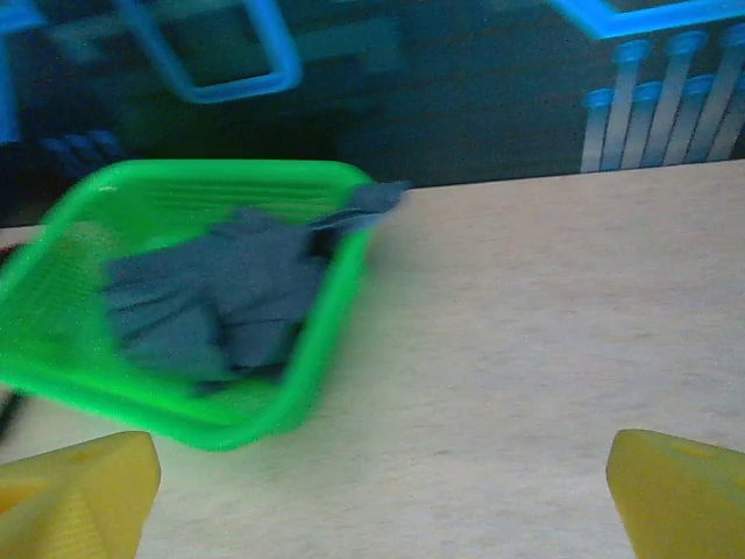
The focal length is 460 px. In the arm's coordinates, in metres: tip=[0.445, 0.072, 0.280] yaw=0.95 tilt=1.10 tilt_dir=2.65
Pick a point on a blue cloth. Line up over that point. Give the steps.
Blue cloth: at (211, 309)
Going straight down, the gripper lands: below the picture
Error right in the picture ≈ -0.212 m
Error up in the picture ≈ 0.199 m
Picture right, in the arm's axes = (cos(yaw), sin(yaw)) = (cos(0.95), sin(0.95)) = (0.582, 0.813)
Picture up, in the arm's axes = (-sin(yaw), cos(yaw)) = (-0.813, 0.582)
Move = error right × picture right + error up × picture up = -0.212 × (0.582, 0.813) + 0.199 × (-0.813, 0.582) = (-0.285, -0.057) m
New position = tip + move = (0.445, 0.072) + (-0.285, -0.057) = (0.160, 0.015) m
Length of the move = √((-0.285)² + (-0.057)²) = 0.291 m
Already lined up (within 0.02 m)? 0.291 ≥ 0.02, so no
